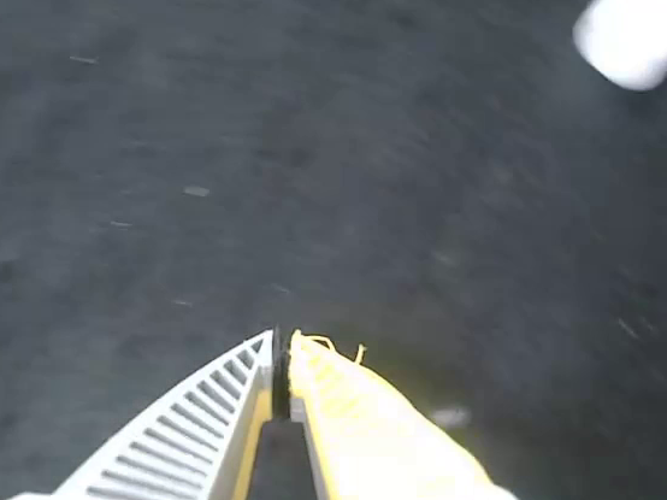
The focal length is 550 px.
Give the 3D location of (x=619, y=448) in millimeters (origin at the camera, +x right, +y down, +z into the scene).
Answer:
(73, 51, 146)

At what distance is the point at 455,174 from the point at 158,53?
0.332 feet

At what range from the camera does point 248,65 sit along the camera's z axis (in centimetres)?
17.1

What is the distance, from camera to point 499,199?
0.526 ft

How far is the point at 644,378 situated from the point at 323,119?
114mm

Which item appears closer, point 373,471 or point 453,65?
point 373,471

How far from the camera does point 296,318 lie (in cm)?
15.4

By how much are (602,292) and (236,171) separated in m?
0.109

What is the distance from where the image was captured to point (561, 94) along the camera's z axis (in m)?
0.167

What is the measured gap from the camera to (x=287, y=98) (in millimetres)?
168

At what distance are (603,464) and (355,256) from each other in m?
0.083

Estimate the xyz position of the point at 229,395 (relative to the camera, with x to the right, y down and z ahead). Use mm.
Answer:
(-20, 28, 105)

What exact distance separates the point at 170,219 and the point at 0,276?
0.174ft

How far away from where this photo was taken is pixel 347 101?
16.8 centimetres

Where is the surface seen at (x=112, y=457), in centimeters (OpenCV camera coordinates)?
(-3.6, 3.3, 8.8)

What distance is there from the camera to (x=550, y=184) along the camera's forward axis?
16.1cm

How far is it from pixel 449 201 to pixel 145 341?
0.096 meters

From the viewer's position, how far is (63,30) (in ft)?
0.575

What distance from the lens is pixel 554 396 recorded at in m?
0.149
